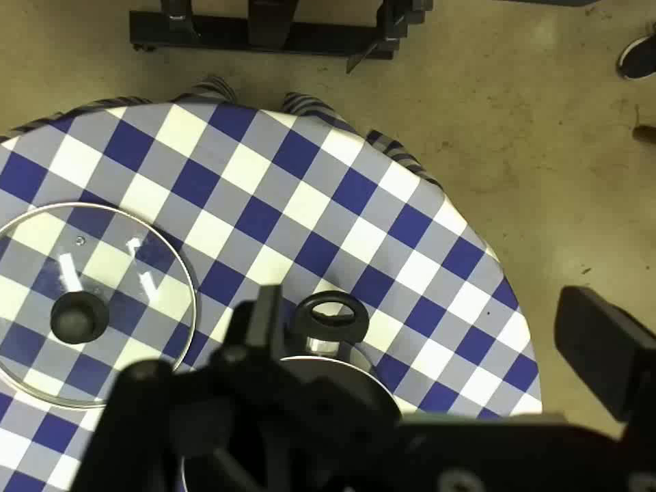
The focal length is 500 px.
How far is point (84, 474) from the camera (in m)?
0.082
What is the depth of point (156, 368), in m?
0.107
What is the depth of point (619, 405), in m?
0.130
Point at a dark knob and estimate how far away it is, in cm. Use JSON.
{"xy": [80, 315], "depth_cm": 52.0}
